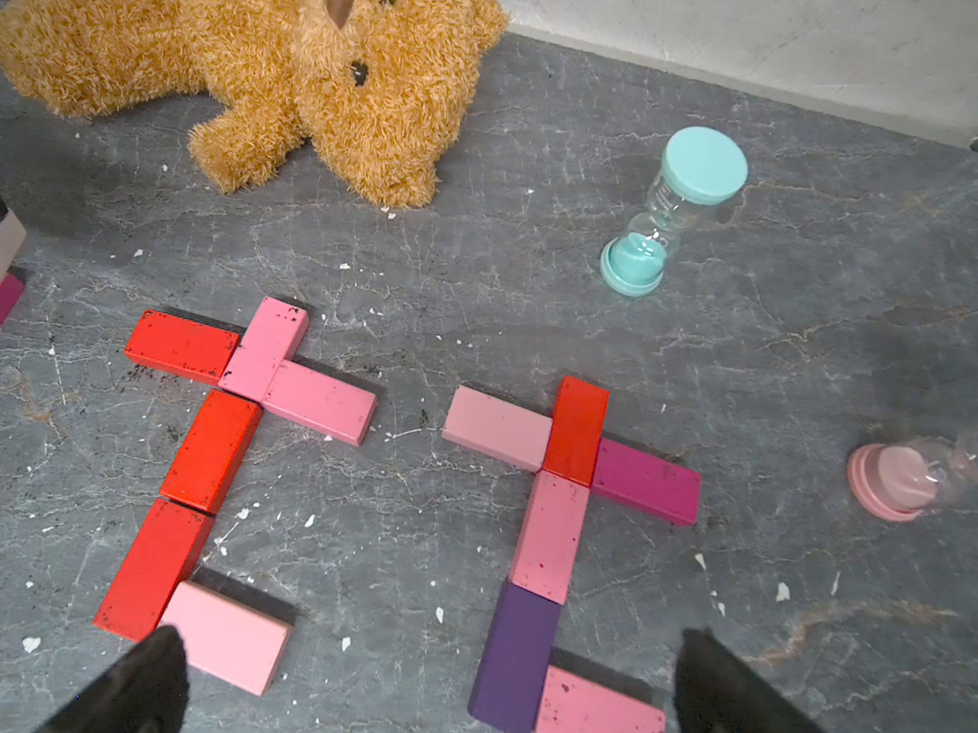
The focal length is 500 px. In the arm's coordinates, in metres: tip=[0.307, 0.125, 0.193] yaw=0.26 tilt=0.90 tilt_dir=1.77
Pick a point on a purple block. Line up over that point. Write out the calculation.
Purple block: pixel (505, 701)
Spot straight below the gripper: (414, 630)
Offset right in the image: about 0.044 m
Offset up in the image: about -0.028 m
Image right, in the arm's axes = (cos(yaw), sin(yaw)) = (cos(0.26), sin(0.26)) = (0.966, 0.257)
Image up, in the arm's axes = (-sin(yaw), cos(yaw)) = (-0.257, 0.966)
Move = offset right * image right + offset up * image up = 0.044 * (0.966, 0.257) + (-0.028) * (-0.257, 0.966) = (0.050, -0.016) m
Goal = tip + move = (0.307, 0.125) + (0.050, -0.016) = (0.357, 0.109) m
Distance to move = sqrt(0.050^2 + (-0.016)^2) = 0.052 m
Lined up to begin with (within 0.02 m)? 0.052 >= 0.02, so no
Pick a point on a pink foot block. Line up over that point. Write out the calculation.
Pink foot block: pixel (593, 720)
Spot straight below the gripper: (414, 630)
Offset right in the image: about 0.088 m
Offset up in the image: about -0.036 m
Image right, in the arm's axes = (cos(yaw), sin(yaw)) = (cos(0.26), sin(0.26)) = (0.966, 0.257)
Image up, in the arm's axes = (-sin(yaw), cos(yaw)) = (-0.257, 0.966)
Move = offset right * image right + offset up * image up = 0.088 * (0.966, 0.257) + (-0.036) * (-0.257, 0.966) = (0.094, -0.012) m
Goal = tip + move = (0.307, 0.125) + (0.094, -0.012) = (0.401, 0.113) m
Distance to move = sqrt(0.094^2 + (-0.012)^2) = 0.095 m
Lined up to begin with (within 0.02 m)? 0.095 >= 0.02, so no
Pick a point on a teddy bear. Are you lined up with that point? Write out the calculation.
Teddy bear: pixel (339, 42)
Spot straight below the gripper: (414, 630)
Offset right in the image: about -0.053 m
Offset up in the image: about 0.283 m
Image right, in the arm's axes = (cos(yaw), sin(yaw)) = (cos(0.26), sin(0.26)) = (0.966, 0.257)
Image up, in the arm's axes = (-sin(yaw), cos(yaw)) = (-0.257, 0.966)
Move = offset right * image right + offset up * image up = -0.053 * (0.966, 0.257) + 0.283 * (-0.257, 0.966) = (-0.124, 0.260) m
Goal = tip + move = (0.307, 0.125) + (-0.124, 0.260) = (0.183, 0.385) m
Distance to move = sqrt((-0.124)^2 + 0.260^2) = 0.288 m
Lined up (within 0.02 m)? 0.288 >= 0.02, so no
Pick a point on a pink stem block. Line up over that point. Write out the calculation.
Pink stem block: pixel (309, 397)
Spot straight below the gripper: (414, 630)
Offset right in the image: about -0.065 m
Offset up in the image: about 0.114 m
Image right, in the arm's axes = (cos(yaw), sin(yaw)) = (cos(0.26), sin(0.26)) = (0.966, 0.257)
Image up, in the arm's axes = (-sin(yaw), cos(yaw)) = (-0.257, 0.966)
Move = offset right * image right + offset up * image up = -0.065 * (0.966, 0.257) + 0.114 * (-0.257, 0.966) = (-0.092, 0.093) m
Goal = tip + move = (0.307, 0.125) + (-0.092, 0.093) = (0.215, 0.218) m
Distance to move = sqrt((-0.092)^2 + 0.093^2) = 0.131 m
Lined up to begin with (within 0.02 m)? 0.131 >= 0.02, so no
